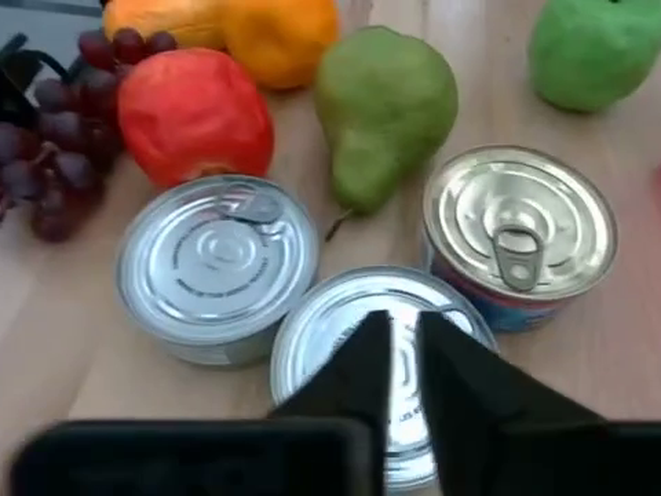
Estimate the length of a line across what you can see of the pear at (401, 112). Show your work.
Actual size ≈ 7.0 cm
Opposite edges: (323, 129), (456, 102)
Size in the image = sqrt((456 - 323)^2 + (129 - 102)^2) = 136 px
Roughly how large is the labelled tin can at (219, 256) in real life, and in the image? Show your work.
Actual size ≈ 8.8 cm
Opposite edges: (164, 345), (267, 180)
Size in the image = sqrt((267 - 164)^2 + (345 - 180)^2) = 195 px
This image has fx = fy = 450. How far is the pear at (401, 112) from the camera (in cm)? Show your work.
Depth = focal length * actual size / size in the image = 450 * 7.0 / 136 = 23.2 cm
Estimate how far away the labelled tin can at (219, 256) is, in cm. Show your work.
Depth = focal length * actual size / size in the image = 450 * 8.8 / 195 = 20.3 cm
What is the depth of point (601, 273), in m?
0.18
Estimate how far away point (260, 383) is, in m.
0.20
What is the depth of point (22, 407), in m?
0.19
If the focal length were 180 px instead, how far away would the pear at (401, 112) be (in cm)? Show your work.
Depth = focal length * actual size / size in the image = 180 * 7.0 / 136 = 9.3 cm
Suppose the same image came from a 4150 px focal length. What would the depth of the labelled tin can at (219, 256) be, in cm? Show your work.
Depth = focal length * actual size / size in the image = 4150 * 8.8 / 195 = 187.3 cm
